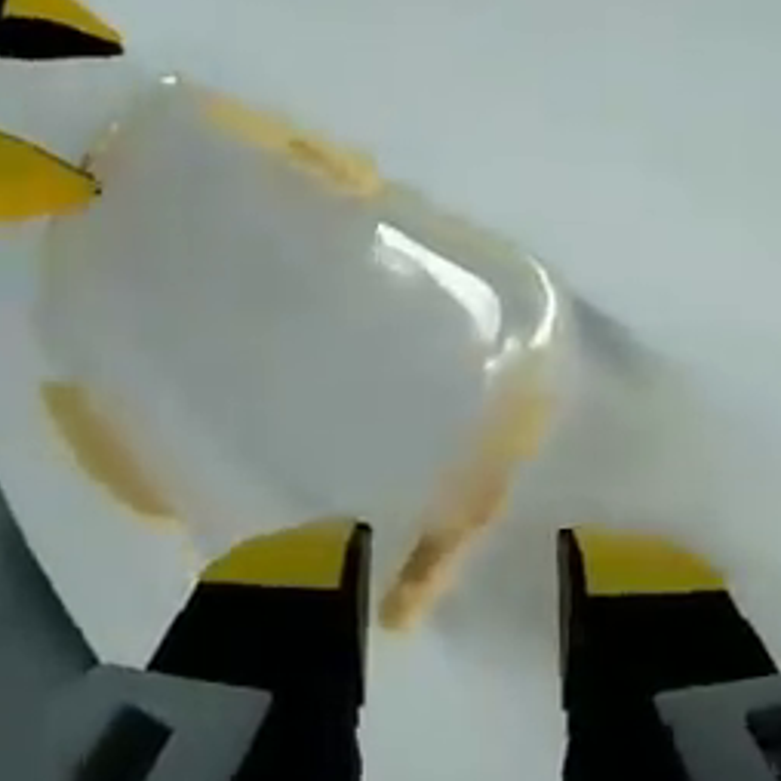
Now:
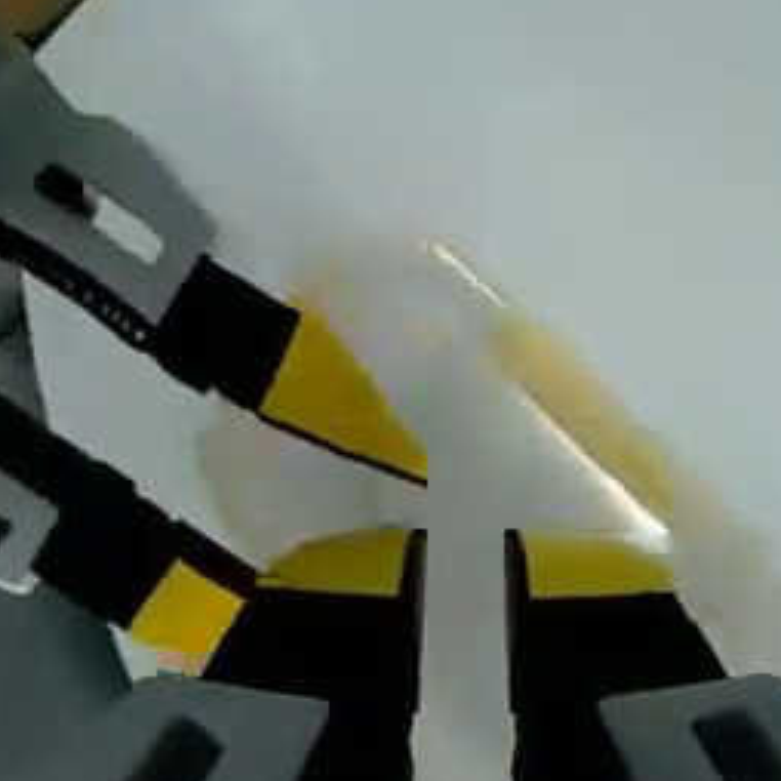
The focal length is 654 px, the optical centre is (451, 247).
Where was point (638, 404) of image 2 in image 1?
[416, 182]
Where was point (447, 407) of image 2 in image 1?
[258, 245]
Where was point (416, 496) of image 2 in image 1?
[248, 334]
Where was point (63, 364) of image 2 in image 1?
out of view
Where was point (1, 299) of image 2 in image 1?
out of view
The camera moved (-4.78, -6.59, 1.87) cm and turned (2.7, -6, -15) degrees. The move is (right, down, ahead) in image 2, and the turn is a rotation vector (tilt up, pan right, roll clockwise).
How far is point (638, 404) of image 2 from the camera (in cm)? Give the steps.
In image 1: (416, 182)
Lens distortion: too large to triangulate
Depth: about 21.5 cm
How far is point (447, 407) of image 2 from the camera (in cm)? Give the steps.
In image 1: (258, 245)
Lens distortion: small
Corrected for the turn = (258, 245) rotated by (-2.7, 6, 15) degrees = (333, 235)
Shift in y = 235 - 407 = -172 px
Pixels from centre = 235 - 247 = -12 px
Depth = (focal length * move down - pixels from centre * move ahead) / shift = (654 * (-6.59) - (-12) * 1.87) / (-172) = (-4309.86 - (-22.44)) / (-172) = -4287.42 / (-172) = 24.9 cm
